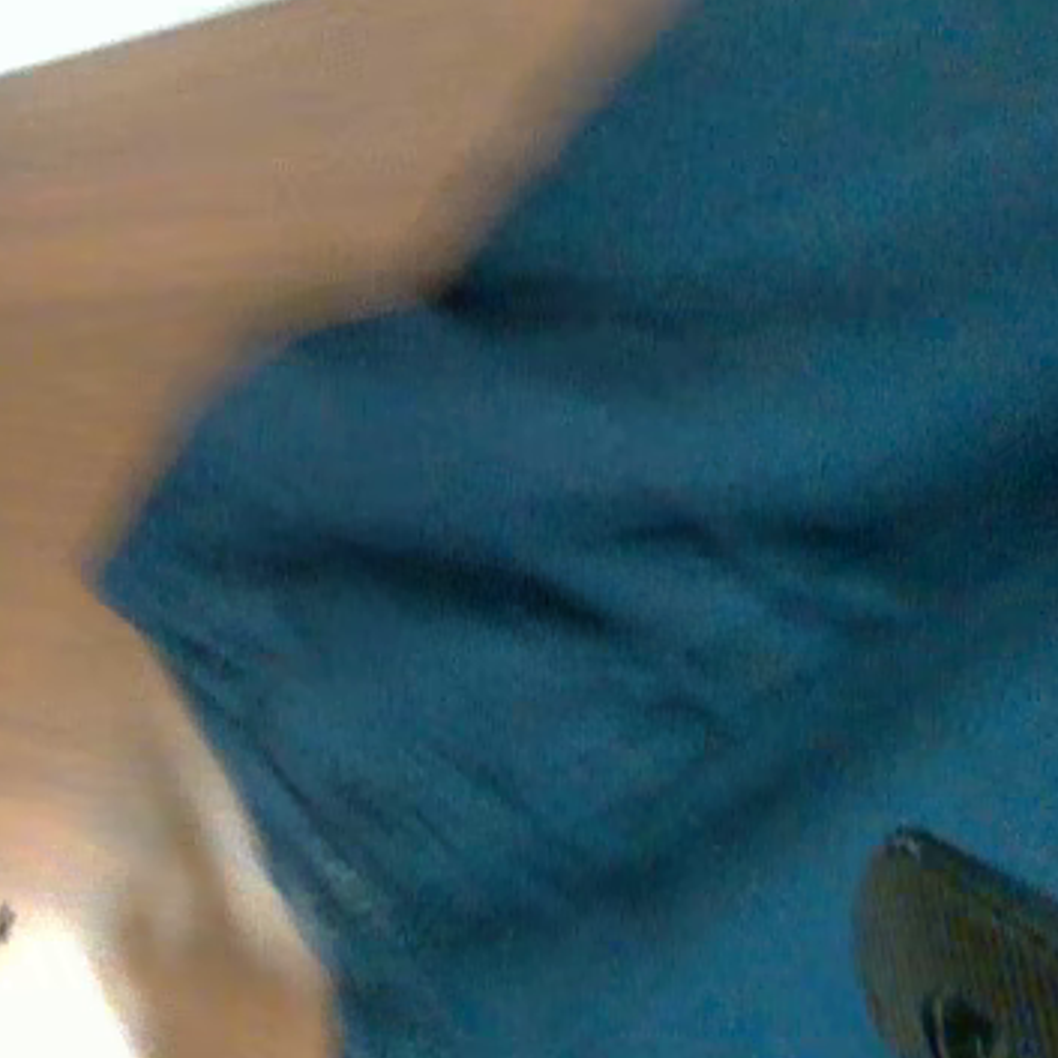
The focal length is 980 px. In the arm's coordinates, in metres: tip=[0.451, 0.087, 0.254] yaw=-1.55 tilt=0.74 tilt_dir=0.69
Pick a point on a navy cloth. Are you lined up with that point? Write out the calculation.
Navy cloth: pixel (867, 496)
Where the gripper would land, going straight down: (793, 718)
Error right in the picture ≈ 0.024 m
Error up in the picture ≈ 0.067 m
Picture right, in the arm's axes = (cos(yaw), sin(yaw)) = (cos(-1.55), sin(-1.55)) = (0.021, -1.000)
Picture up, in the arm's axes = (-sin(yaw), cos(yaw)) = (1.000, 0.021)
Move = error right × picture right + error up × picture up = 0.024 × (0.021, -1.000) + 0.067 × (1.000, 0.021) = (0.068, -0.023) m
New position = tip + move = (0.451, 0.087) + (0.068, -0.023) = (0.519, 0.064) m
Distance to move = √(0.068² + (-0.023)²) = 0.072 m
Lined up (within 0.02 m)? 0.072 ≥ 0.02, so no
